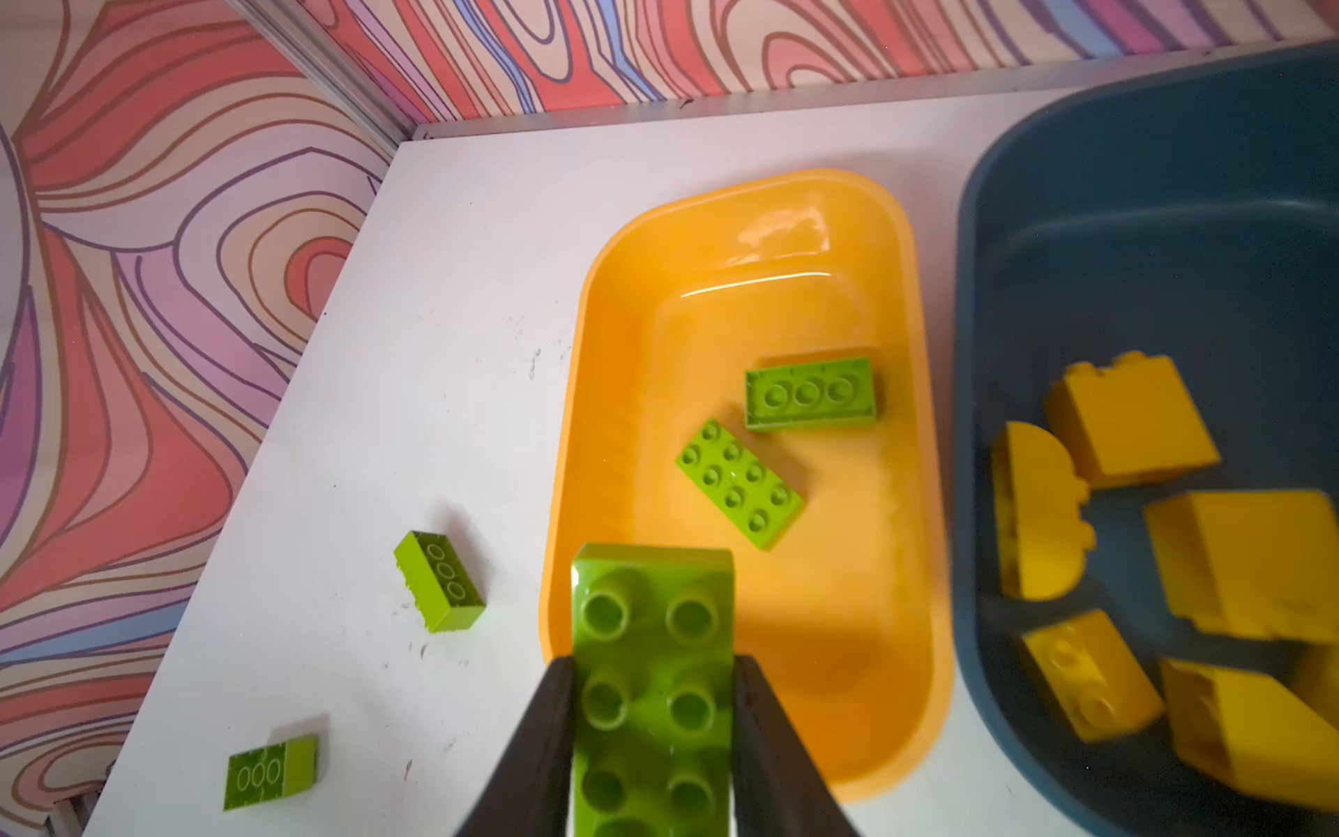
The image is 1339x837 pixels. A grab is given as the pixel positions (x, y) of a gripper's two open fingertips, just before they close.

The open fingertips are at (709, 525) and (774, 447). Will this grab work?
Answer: Yes

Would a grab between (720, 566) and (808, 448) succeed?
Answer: Yes

